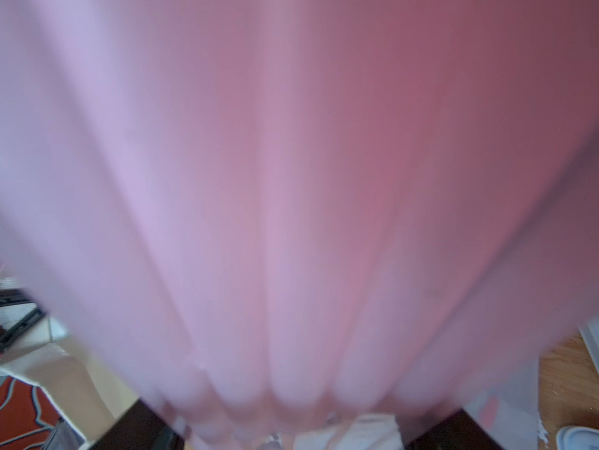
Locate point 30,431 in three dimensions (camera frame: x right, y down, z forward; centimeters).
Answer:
(-55.4, 39.6, 51.6)

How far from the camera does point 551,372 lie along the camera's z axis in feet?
0.911

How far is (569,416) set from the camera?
25.8cm

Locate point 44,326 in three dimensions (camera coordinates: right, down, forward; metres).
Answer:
(-0.228, 0.085, 0.222)

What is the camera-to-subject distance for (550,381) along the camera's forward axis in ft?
0.901

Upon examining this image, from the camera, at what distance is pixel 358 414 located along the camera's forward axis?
6.7 cm

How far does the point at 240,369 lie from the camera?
0.087 m

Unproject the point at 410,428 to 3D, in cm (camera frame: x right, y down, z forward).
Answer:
(2.6, 4.4, 6.0)

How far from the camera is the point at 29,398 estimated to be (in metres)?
0.510

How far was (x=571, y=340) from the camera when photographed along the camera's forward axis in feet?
0.929

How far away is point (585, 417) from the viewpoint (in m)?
0.254

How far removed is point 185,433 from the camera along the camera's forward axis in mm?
59
